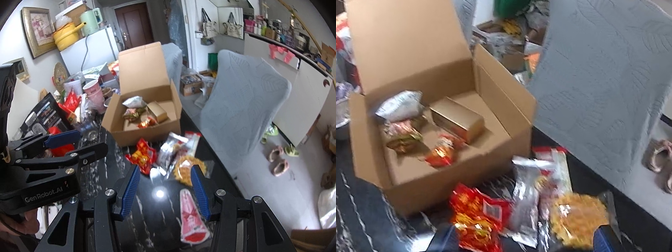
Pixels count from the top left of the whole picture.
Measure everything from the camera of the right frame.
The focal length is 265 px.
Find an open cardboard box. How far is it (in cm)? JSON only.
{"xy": [434, 108], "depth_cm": 46.9}
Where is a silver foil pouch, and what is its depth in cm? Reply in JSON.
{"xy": [527, 208], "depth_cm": 35.8}
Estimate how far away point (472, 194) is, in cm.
35.9
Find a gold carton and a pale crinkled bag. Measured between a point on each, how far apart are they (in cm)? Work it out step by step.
Gold carton: pixel (457, 123), depth ≈ 44.4 cm
Pale crinkled bag: pixel (400, 104), depth ≈ 42.3 cm
Offset in the image plane ≈ 11.0 cm
Depth offset = 44.4 - 42.3 = 2.1 cm
Straight-line distance = sqrt(offset in the image plane^2 + depth offset^2) = sqrt(11.0^2 + 2.1^2) = 11.2 cm
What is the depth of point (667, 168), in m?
1.369
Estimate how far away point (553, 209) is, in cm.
37.6
